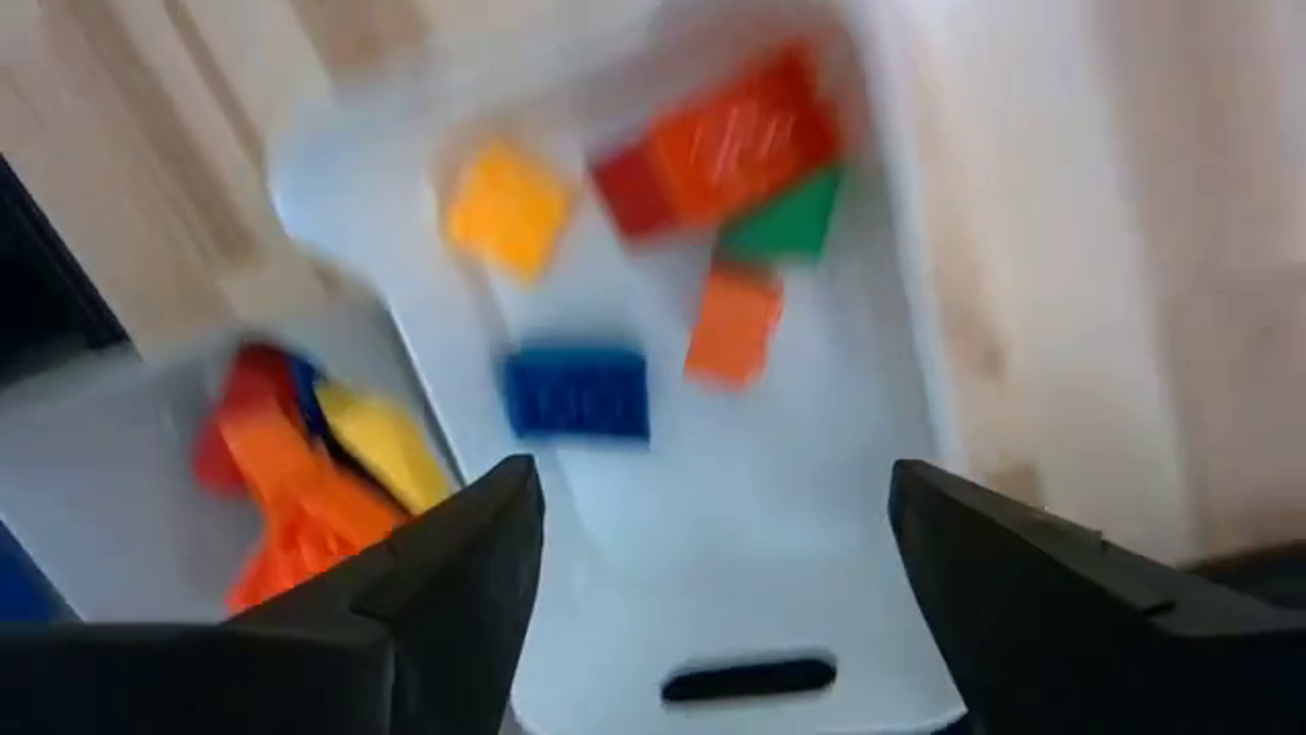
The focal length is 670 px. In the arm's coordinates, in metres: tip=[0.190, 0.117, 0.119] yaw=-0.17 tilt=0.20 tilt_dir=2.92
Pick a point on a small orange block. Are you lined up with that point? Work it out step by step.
Small orange block: pixel (741, 297)
Where the gripper would land: (766, 326)
Error right in the picture ≈ -0.008 m
Error up in the picture ≈ 0.009 m
Picture right, in the arm's axes = (cos(yaw), sin(yaw)) = (cos(-0.17), sin(-0.17)) = (0.986, -0.169)
Picture up, in the arm's axes = (-sin(yaw), cos(yaw)) = (0.169, 0.986)
Move = error right · picture right + error up · picture up = -0.008 · (0.986, -0.169) + 0.009 · (0.169, 0.986) = (-0.006, 0.010) m
Goal = tip + move = (0.190, 0.117) + (-0.006, 0.010) = (0.184, 0.127) m
Length of the move = √((-0.006)² + 0.010²) = 0.012 m
Lined up (within 0.02 m)? 0.012 < 0.02, so yes
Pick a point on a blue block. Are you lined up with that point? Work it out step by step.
Blue block: pixel (574, 386)
Where the gripper would land: (766, 326)
Error right in the picture ≈ -0.063 m
Error up in the picture ≈ -0.026 m
Picture right, in the arm's axes = (cos(yaw), sin(yaw)) = (cos(-0.17), sin(-0.17)) = (0.986, -0.169)
Picture up, in the arm's axes = (-sin(yaw), cos(yaw)) = (0.169, 0.986)
Move = error right · picture right + error up · picture up = -0.063 · (0.986, -0.169) + (-0.026) · (0.169, 0.986) = (-0.067, -0.015) m
Goal = tip + move = (0.190, 0.117) + (-0.067, -0.015) = (0.123, 0.102) m
Length of the move = √((-0.067)² + (-0.015)²) = 0.069 m
Lined up (within 0.02 m)? 0.069 ≥ 0.02, so no
